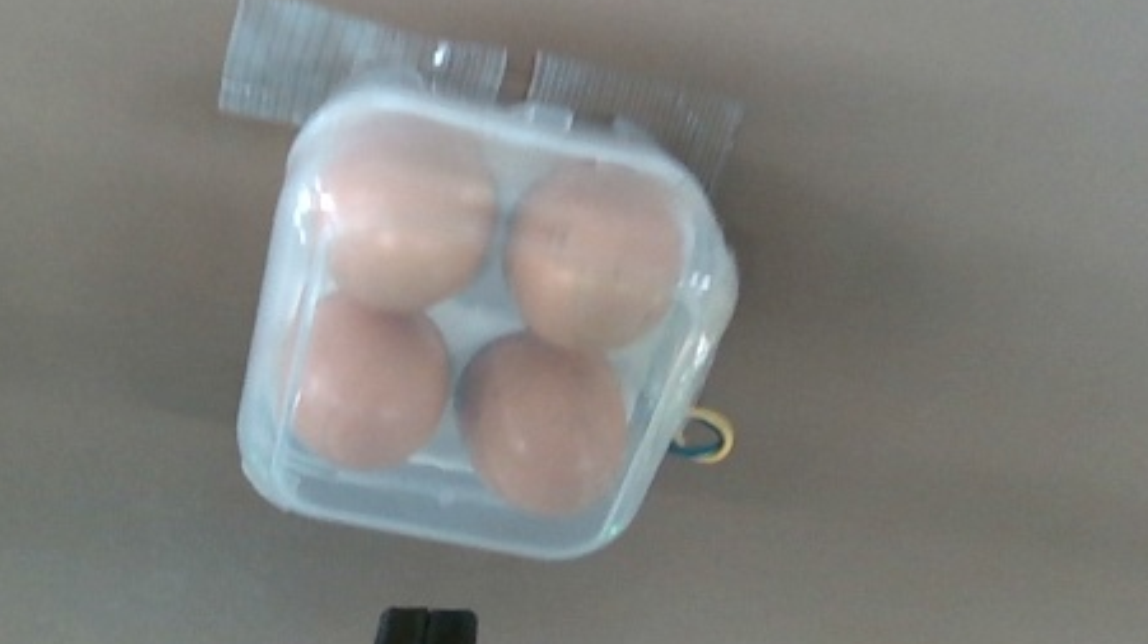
### From this photo, how wide is the orange-brown egg @ (596, 240)? [mm] Answer in JSON.
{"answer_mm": 39}

### How far from the camera would you say the orange-brown egg @ (596, 240) is? [mm] Answer in JSON.
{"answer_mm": 213}

